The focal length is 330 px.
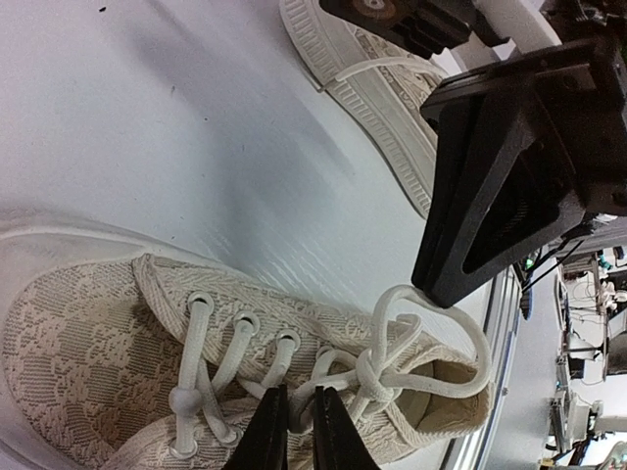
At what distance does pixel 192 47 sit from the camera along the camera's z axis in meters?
0.167

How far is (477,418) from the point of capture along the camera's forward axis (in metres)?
0.137

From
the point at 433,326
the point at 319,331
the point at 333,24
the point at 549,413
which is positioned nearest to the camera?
the point at 319,331

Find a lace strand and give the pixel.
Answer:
(294,398)

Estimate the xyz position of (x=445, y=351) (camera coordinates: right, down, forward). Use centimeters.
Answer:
(6.5, 5.7, 13.9)

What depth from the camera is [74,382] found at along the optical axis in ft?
0.245

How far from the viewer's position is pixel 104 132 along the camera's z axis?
5.09 inches

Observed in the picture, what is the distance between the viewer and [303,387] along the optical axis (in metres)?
0.094

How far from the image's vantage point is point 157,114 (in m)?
0.148

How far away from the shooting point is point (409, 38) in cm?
10.2

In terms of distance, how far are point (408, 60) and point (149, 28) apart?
169 millimetres

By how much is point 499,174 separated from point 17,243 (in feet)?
0.476

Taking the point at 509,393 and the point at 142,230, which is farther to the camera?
the point at 509,393

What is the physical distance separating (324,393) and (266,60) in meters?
0.199

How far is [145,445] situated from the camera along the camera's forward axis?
0.245 feet

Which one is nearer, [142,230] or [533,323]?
[142,230]

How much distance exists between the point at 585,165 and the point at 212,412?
16.0 cm

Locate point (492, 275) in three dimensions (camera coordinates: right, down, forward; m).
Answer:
(0.070, 0.017, 0.111)

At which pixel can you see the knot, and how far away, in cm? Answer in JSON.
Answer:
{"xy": [367, 373], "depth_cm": 9.9}
